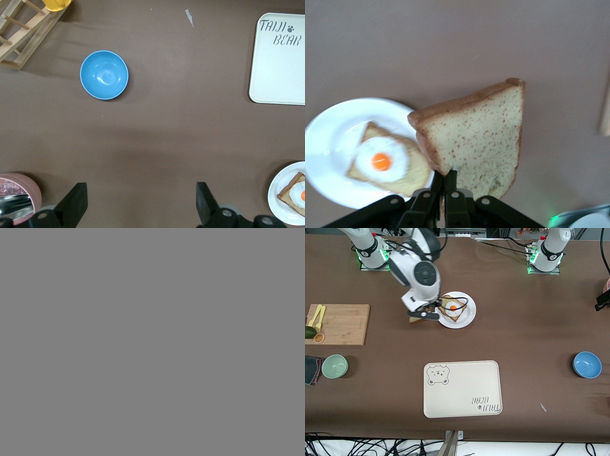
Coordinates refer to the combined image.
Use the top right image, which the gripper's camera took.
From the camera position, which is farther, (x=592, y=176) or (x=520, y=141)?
(x=592, y=176)

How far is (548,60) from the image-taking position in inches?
13.75

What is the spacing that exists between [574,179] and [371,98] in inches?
19.85

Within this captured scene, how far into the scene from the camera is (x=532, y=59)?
34.4 cm

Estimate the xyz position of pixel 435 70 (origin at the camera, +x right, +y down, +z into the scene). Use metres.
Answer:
(-0.041, -0.078, 0.323)

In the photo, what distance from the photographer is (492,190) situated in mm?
199

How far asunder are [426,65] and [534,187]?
0.38 metres

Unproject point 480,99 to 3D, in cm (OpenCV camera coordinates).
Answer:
(1.9, -1.3, 15.5)

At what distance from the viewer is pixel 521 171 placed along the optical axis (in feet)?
1.41

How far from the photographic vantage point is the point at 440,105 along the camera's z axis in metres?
0.15

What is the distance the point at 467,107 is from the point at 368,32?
0.780 ft

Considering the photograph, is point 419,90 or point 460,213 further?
point 419,90

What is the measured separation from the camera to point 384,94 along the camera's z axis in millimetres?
323

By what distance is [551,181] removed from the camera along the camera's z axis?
1.495ft

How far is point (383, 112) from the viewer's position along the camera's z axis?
1.029 ft

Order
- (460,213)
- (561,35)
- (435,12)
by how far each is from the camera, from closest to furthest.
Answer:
(460,213)
(435,12)
(561,35)

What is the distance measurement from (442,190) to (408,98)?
0.22 metres
